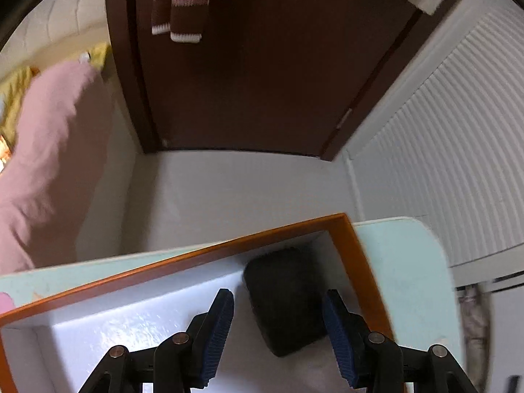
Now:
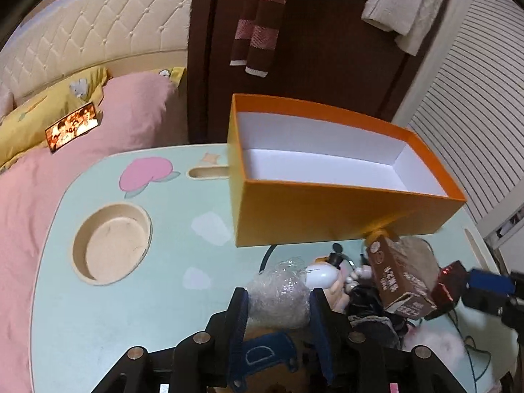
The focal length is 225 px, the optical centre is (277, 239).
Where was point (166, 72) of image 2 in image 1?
[85, 55]
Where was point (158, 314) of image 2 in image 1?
out of view
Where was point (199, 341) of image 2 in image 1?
on the gripper
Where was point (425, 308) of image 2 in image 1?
out of view
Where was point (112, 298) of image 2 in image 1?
out of view
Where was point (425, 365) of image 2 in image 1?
on the gripper
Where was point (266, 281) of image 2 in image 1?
out of view
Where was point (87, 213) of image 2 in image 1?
out of view
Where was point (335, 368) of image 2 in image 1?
on the gripper
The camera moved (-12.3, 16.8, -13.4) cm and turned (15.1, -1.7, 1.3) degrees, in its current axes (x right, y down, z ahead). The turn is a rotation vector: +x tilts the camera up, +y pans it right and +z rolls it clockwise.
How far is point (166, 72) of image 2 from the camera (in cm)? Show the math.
Match in image 1: (85, 55)
Lens distortion: too large to triangulate
Estimated depth ≈ 50.2 cm
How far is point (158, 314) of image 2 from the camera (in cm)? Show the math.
Match in image 1: out of view, so can't triangulate
Estimated depth ≈ 12.8 cm
